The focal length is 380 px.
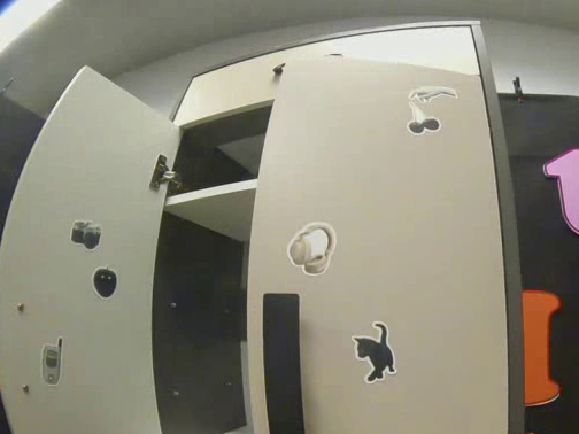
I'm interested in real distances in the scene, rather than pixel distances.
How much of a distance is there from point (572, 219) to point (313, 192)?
706 mm

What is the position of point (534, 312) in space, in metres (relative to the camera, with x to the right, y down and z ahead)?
(0.558, 0.239, 0.678)

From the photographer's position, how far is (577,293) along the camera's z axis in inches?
25.49

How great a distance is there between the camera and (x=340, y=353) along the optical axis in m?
0.37

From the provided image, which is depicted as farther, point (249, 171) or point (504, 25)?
point (504, 25)

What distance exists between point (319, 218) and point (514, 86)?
990mm

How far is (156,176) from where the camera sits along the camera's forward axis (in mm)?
586

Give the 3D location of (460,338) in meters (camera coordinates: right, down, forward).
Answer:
(0.172, 0.140, 0.327)

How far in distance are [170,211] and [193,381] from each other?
1.117 feet

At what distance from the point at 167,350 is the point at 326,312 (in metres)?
0.33

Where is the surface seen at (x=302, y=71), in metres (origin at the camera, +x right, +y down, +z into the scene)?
(0.002, -0.260, 0.545)

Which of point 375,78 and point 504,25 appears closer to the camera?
point 375,78

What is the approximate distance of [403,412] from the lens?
0.32 meters

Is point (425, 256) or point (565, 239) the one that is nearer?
point (425, 256)

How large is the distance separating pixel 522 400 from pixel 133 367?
0.53 metres

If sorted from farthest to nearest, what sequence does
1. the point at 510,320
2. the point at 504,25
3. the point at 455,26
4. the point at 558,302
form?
the point at 504,25, the point at 558,302, the point at 455,26, the point at 510,320

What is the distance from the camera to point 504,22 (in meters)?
1.52

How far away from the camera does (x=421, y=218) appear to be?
0.39 metres

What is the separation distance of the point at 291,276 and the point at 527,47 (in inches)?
71.97

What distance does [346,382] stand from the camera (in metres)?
0.36

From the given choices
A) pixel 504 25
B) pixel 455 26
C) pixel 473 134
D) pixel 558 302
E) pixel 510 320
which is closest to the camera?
pixel 510 320

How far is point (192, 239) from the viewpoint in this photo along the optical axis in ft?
2.23

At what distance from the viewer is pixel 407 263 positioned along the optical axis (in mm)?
380
